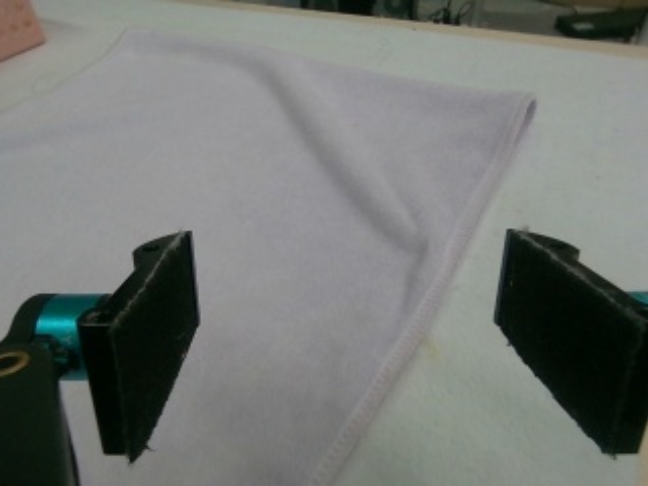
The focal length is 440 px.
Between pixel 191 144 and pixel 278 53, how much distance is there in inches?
5.83

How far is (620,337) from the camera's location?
2.77 inches

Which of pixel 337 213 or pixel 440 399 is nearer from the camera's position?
pixel 440 399

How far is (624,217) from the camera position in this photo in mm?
223

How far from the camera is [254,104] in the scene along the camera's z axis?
1.059ft

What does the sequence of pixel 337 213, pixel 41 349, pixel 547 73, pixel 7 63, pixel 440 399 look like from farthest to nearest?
pixel 7 63 > pixel 547 73 > pixel 337 213 > pixel 440 399 > pixel 41 349

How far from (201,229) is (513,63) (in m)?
0.274

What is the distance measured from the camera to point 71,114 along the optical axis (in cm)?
33.0

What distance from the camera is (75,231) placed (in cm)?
23.3

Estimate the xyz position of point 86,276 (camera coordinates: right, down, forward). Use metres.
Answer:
(-0.117, 0.016, 0.210)

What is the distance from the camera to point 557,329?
3.33 inches

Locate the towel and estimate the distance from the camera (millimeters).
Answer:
[177,152], 283 millimeters

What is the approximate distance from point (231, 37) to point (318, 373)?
36.6 cm

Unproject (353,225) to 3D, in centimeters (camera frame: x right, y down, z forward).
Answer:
(1.5, -0.9, 22.6)

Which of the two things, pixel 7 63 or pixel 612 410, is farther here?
pixel 7 63

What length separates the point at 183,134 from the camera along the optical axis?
0.299 m

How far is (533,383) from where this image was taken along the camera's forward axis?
16.4 centimetres

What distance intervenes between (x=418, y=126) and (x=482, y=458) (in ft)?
0.674
